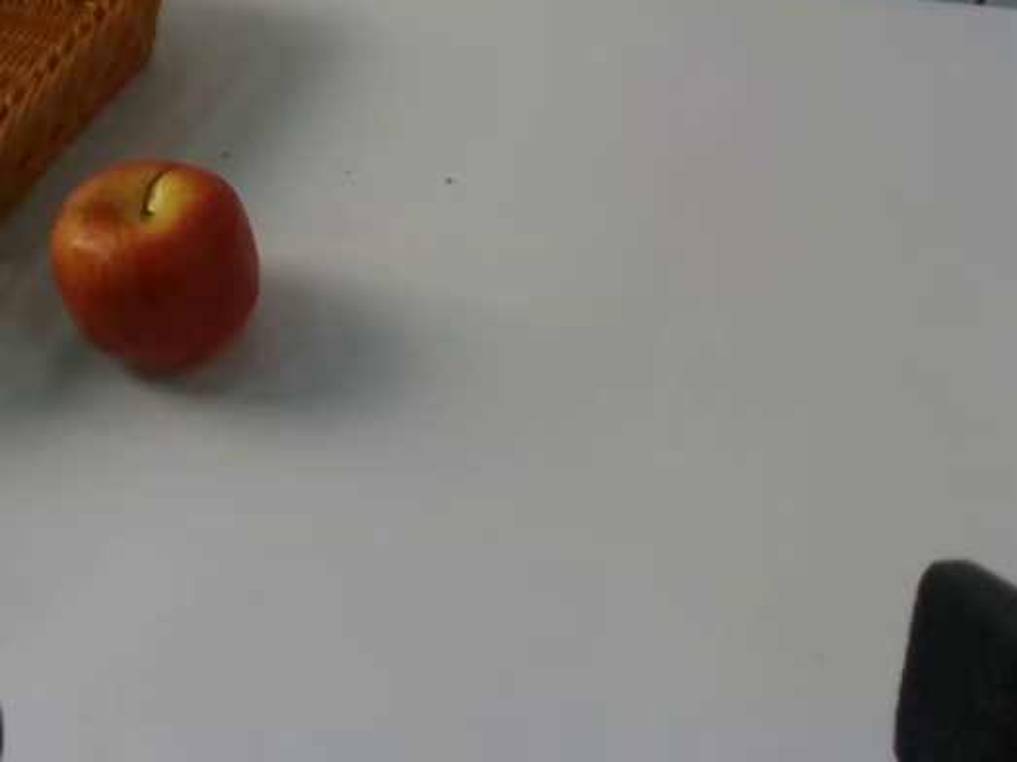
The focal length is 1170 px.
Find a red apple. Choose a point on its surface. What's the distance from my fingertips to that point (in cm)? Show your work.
Where the fingertips would meet: at (446, 604), depth ≈ 12.0 cm
Red apple: at (152, 242), depth ≈ 43.7 cm
Ahead = object depth - fingertip depth = 43.7 - 12.0 = 31.7 cm
Right of the fingertips ≈ -9.7 cm
Down from the fingertips ≈ -5.4 cm
Total distance = √(ahead² + right² + down²) = √(31.7² + (-9.7)² + (-5.4)²) = 33.6 cm
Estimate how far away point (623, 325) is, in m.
0.48
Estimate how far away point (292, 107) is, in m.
0.59
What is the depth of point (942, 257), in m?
0.49
